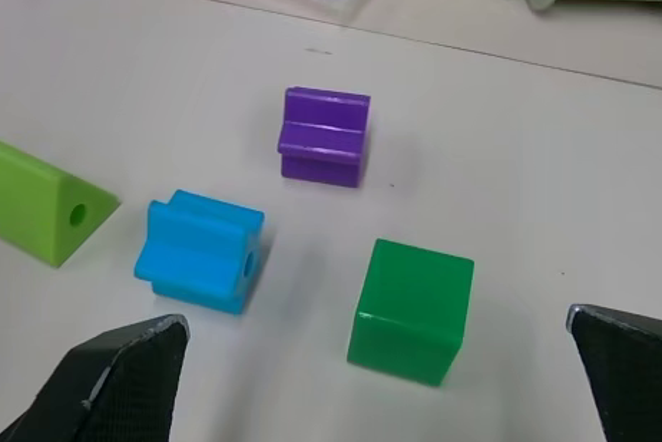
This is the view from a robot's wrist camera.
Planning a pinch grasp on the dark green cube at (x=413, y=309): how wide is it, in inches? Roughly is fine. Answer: approx. 1 in
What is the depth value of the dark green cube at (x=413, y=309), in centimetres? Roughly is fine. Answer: approx. 15 cm
